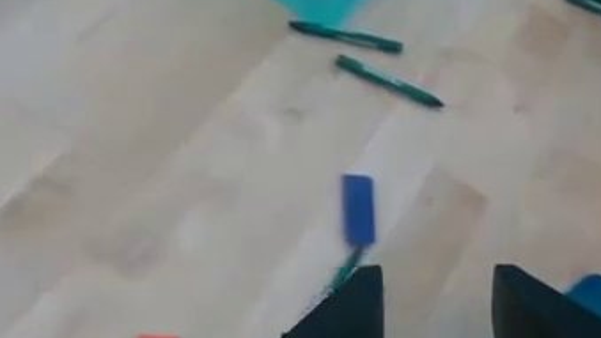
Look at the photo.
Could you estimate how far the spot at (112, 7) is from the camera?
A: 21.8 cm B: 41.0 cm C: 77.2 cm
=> B
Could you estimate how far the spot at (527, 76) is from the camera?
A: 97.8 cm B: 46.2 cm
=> B
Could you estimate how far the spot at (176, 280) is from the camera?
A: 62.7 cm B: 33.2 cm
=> B
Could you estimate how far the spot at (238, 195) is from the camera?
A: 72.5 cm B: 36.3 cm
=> B
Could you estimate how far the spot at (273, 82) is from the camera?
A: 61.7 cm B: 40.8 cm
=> B
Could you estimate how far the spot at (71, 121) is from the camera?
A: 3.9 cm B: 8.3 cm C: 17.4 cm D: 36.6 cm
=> D
